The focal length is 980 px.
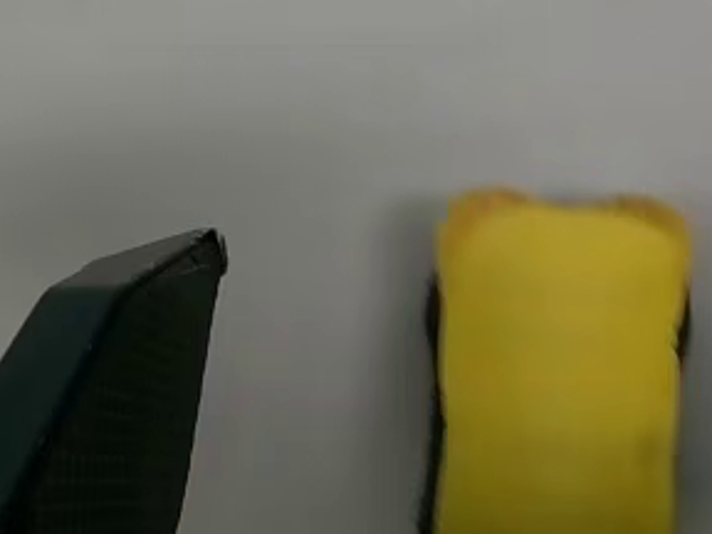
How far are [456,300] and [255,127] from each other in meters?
0.051

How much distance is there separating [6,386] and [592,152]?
0.115 m

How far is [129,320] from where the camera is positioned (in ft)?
0.258

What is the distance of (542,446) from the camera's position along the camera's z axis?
0.129 meters

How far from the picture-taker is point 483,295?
13.7cm

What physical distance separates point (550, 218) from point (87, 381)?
0.274 feet

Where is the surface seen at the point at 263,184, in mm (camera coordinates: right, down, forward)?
(-15, -14, 163)

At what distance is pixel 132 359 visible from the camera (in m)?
0.080

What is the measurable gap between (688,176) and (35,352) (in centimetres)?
11.8

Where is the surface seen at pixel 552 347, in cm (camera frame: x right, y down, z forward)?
(2.7, 1.1, 13.3)

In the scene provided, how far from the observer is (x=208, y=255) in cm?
10.3

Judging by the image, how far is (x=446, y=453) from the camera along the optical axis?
135 millimetres

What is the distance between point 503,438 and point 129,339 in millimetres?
66

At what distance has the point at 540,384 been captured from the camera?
13.1 cm

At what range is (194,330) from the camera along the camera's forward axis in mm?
97

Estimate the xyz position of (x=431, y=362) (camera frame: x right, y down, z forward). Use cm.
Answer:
(1.2, 1.4, 15.2)

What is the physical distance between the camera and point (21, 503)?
0.064 meters
